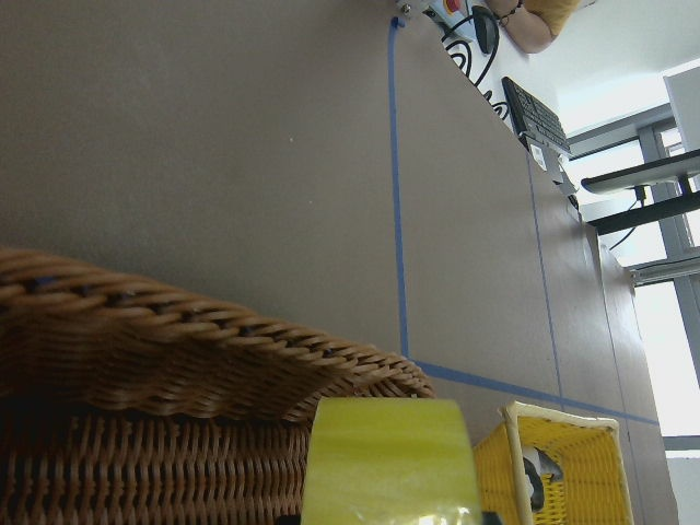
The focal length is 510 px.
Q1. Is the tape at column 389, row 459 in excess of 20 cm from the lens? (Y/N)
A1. N

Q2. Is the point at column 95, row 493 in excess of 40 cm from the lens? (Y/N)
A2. N

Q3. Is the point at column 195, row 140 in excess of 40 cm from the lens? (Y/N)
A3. N

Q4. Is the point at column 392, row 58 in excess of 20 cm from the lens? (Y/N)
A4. Y

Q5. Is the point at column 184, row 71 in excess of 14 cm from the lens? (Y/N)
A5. Y

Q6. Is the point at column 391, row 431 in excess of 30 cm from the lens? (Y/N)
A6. N

